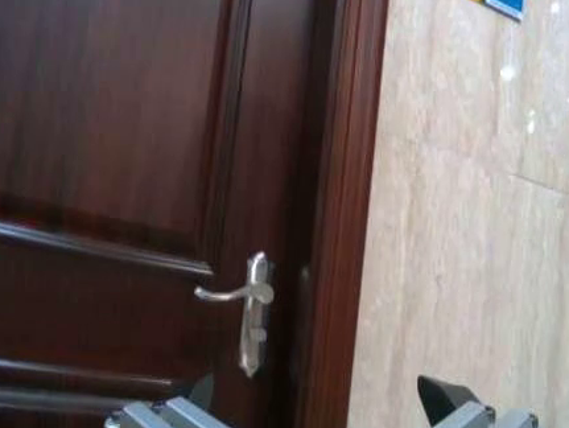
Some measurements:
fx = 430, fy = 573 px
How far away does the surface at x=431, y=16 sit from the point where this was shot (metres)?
0.705 metres
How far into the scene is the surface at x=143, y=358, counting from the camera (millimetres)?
629 millimetres
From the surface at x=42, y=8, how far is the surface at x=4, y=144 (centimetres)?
15.3 centimetres
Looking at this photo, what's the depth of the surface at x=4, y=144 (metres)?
0.593 metres
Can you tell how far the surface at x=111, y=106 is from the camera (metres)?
0.640 metres
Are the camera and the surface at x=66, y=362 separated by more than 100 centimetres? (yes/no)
no
